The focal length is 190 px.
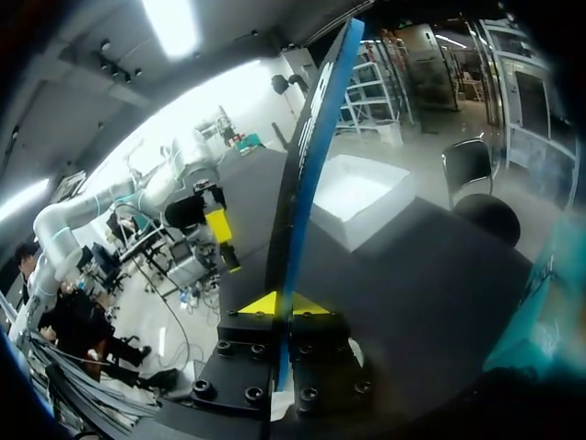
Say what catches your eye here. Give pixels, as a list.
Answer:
- insole (307, 155)

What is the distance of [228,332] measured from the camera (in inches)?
2.73

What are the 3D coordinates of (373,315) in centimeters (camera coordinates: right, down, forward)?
(16.2, 18.9, 33.0)

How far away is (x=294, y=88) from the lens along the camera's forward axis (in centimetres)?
412.4

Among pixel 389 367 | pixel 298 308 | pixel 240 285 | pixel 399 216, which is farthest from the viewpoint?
pixel 240 285

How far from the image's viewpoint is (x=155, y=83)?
2840 millimetres

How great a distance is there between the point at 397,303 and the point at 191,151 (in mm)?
527

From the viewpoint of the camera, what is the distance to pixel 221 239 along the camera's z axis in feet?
0.747

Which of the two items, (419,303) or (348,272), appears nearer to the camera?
(419,303)

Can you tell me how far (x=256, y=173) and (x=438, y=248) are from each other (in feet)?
4.262

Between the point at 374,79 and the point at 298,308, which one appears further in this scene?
the point at 374,79

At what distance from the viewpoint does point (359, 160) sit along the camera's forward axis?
0.669 metres

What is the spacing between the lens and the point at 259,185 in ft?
3.884

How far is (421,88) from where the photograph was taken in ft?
10.402

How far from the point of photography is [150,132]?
342.0cm

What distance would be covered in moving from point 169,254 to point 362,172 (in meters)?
3.293

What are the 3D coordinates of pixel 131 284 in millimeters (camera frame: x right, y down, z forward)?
(-3166, 1267, 2686)

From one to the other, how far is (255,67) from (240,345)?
526.9cm
